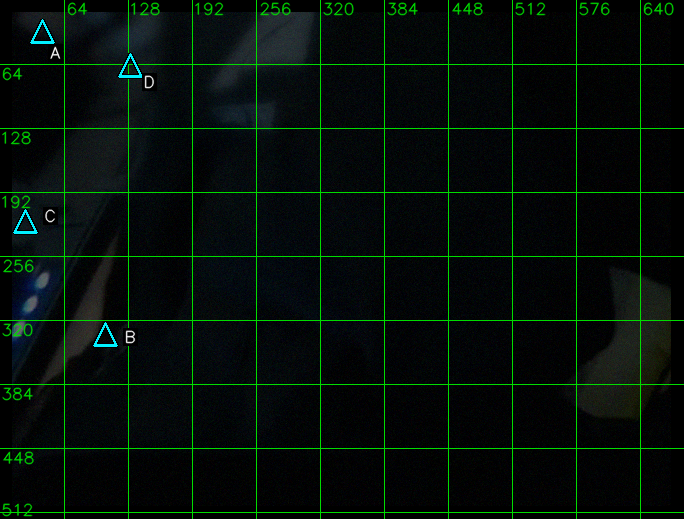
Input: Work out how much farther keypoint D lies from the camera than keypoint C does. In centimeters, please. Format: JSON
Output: {"answer_cm": 104}
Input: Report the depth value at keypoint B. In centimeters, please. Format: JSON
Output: {"answer_cm": 37}
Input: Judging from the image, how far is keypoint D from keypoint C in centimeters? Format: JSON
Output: {"answer_cm": 159}
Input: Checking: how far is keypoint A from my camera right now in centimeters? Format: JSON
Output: {"answer_cm": 349}
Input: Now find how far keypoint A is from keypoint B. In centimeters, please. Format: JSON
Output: {"answer_cm": 414}
